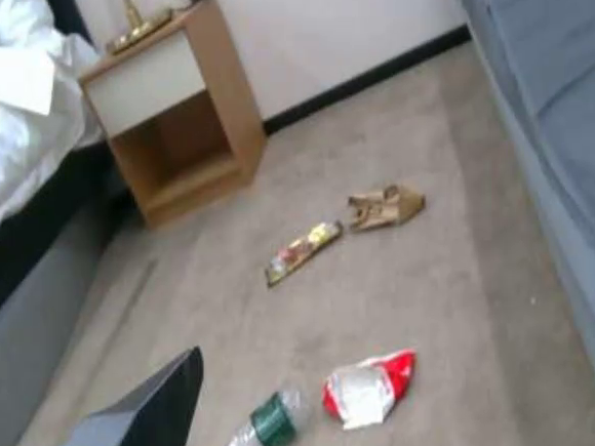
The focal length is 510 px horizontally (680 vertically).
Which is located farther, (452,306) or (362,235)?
(362,235)

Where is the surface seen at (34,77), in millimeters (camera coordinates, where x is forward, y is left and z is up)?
(1409, 669, 281)

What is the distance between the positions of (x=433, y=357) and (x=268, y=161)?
42.88 inches

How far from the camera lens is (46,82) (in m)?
1.408

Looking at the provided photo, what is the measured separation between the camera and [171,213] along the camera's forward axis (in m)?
1.805

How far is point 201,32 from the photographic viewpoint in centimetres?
163.7

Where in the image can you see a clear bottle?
[262,428]

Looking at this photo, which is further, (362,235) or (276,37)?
(276,37)

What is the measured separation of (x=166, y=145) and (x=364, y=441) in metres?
1.464

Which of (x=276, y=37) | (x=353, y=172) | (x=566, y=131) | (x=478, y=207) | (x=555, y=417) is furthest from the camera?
(x=276, y=37)

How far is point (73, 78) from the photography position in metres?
1.746

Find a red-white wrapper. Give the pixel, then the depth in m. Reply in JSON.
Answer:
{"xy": [369, 391], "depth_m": 0.782}

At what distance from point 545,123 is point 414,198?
23.71 inches

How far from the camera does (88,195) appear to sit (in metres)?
1.737

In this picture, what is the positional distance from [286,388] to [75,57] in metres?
1.308

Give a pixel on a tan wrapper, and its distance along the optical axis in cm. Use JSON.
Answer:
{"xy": [385, 207], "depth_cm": 113.1}

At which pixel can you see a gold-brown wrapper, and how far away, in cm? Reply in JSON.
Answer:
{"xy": [302, 251], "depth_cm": 121.3}

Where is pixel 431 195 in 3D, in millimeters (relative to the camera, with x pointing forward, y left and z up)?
(1144, -314, 49)

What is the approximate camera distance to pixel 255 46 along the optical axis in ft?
6.110

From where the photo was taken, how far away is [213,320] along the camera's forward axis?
1213 millimetres

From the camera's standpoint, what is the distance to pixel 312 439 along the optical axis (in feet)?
2.641
